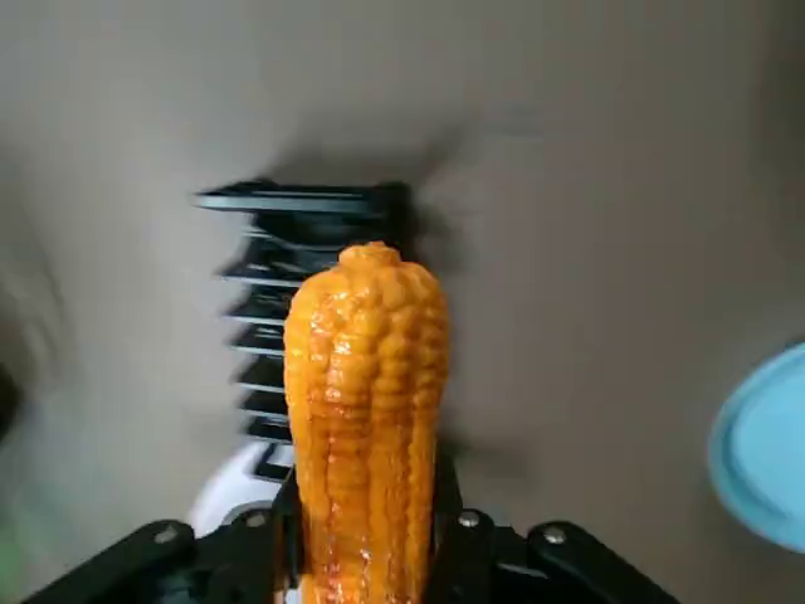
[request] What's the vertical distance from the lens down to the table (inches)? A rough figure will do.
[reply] 14 inches
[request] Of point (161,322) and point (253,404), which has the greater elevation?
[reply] point (253,404)
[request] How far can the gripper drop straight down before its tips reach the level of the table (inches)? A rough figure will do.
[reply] 9 inches
